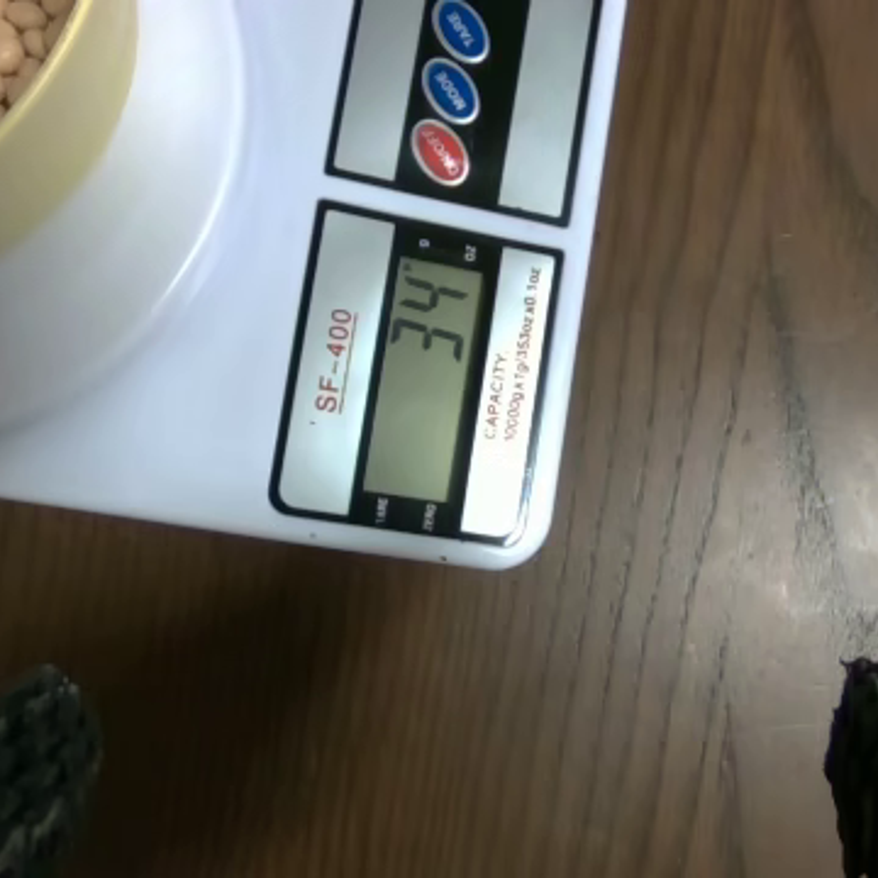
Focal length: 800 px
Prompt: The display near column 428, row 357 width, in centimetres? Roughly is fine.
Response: It's about 2 cm across.

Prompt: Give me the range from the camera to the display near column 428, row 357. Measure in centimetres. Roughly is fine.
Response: The depth is 17 cm.

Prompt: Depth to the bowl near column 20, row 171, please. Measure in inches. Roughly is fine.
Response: I'd say 5 in.

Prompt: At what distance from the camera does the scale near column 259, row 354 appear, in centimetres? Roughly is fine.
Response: The camera is 17 cm from the scale near column 259, row 354.

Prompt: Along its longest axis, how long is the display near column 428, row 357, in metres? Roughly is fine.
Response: Roughly 0.05 m.

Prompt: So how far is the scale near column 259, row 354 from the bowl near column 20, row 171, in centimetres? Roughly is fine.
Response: Straight line: 6 cm.

